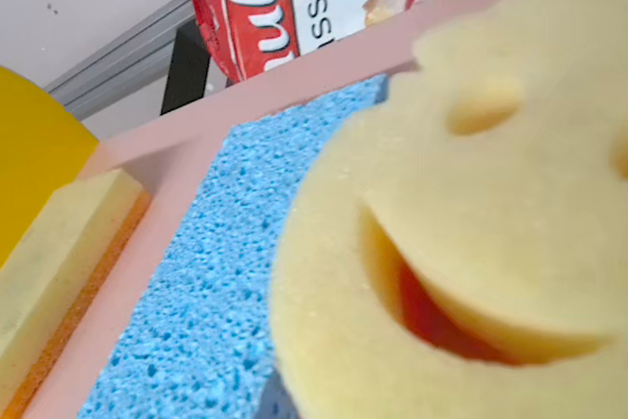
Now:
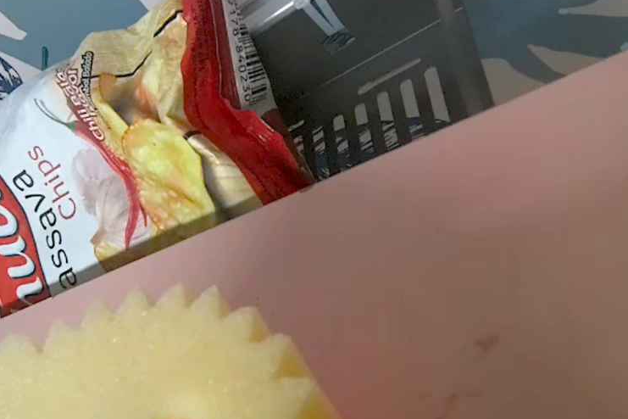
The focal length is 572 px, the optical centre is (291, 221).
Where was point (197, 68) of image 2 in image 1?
out of view
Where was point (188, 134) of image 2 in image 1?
out of view
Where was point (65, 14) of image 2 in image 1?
out of view
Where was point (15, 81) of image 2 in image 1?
out of view
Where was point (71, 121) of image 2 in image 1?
out of view
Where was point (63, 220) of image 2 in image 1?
out of view
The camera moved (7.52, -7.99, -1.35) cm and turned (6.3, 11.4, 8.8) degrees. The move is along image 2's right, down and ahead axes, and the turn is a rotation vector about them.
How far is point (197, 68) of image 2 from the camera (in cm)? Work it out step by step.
In image 1: out of view, so can't triangulate
Depth ≈ 26.0 cm
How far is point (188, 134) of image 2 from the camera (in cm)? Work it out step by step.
In image 1: out of view, so can't triangulate
Depth ≈ 25.3 cm
